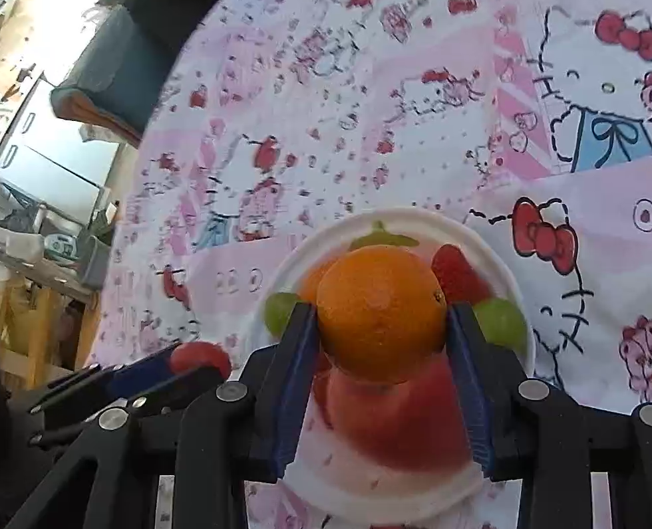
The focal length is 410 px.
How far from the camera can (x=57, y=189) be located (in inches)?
83.65

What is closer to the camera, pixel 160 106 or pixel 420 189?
pixel 420 189

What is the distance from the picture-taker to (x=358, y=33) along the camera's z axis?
36.3cm

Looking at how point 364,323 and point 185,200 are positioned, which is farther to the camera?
point 185,200

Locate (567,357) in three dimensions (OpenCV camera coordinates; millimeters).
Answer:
(122, 52, 181)

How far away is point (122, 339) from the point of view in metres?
0.449

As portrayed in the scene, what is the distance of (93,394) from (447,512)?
0.211 metres

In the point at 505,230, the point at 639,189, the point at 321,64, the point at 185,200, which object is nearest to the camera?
the point at 639,189

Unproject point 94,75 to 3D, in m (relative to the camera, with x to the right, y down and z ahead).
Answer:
(-0.338, -0.249, 0.468)

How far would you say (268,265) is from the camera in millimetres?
324

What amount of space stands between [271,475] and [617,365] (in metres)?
0.179

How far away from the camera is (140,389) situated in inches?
8.64

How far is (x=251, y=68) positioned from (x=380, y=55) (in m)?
0.186

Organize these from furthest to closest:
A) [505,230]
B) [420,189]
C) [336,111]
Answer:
1. [336,111]
2. [420,189]
3. [505,230]

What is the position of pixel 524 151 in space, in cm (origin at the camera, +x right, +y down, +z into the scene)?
(11.5, -6.5, 21.3)

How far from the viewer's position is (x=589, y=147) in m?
0.188

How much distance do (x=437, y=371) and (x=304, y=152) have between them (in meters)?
0.236

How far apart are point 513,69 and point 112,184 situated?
266.9 cm

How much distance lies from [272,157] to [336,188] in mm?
94

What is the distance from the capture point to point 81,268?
5.058 ft

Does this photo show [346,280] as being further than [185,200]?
No

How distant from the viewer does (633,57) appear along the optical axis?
177 mm

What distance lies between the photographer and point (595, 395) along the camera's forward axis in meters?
0.166
